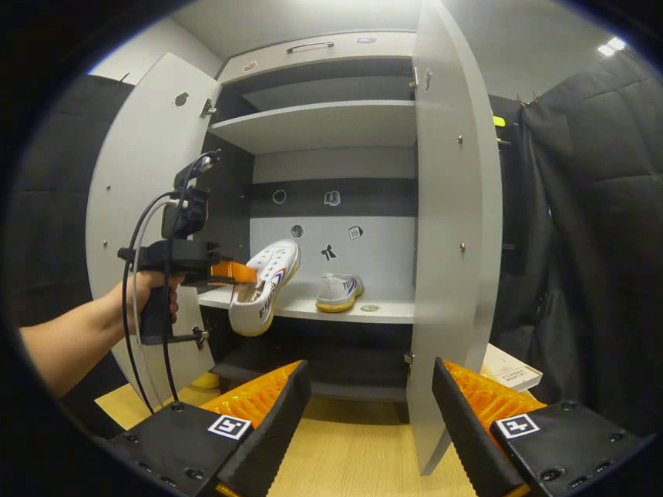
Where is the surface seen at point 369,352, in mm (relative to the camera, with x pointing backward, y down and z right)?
(-567, 298, 89)

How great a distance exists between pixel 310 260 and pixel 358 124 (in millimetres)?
426

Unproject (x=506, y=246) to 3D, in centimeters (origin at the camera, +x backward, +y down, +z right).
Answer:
(-84.7, -1.7, 72.6)

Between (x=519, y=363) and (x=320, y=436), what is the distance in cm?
57.8

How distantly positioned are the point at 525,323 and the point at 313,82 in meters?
1.271

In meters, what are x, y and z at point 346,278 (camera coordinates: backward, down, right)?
(-0.483, 0.067, 0.029)

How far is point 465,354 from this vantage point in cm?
13.7

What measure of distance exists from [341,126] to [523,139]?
969 mm

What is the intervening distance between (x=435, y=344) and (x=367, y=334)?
0.449 meters

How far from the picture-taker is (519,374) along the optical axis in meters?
0.421

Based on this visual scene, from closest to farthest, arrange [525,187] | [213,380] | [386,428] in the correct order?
[386,428] < [213,380] < [525,187]

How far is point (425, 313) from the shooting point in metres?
0.292

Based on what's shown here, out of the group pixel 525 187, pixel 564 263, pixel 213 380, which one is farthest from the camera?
pixel 525 187

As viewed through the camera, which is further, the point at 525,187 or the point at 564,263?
the point at 525,187

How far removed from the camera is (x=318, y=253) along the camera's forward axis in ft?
2.266

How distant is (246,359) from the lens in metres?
0.527

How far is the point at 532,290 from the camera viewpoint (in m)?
0.775

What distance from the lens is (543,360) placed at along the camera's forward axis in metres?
0.625

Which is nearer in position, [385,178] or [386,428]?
[386,428]

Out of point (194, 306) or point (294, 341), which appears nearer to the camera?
point (194, 306)

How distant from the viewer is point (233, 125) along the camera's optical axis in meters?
0.474

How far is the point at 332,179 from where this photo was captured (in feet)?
2.195

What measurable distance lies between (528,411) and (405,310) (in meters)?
0.384
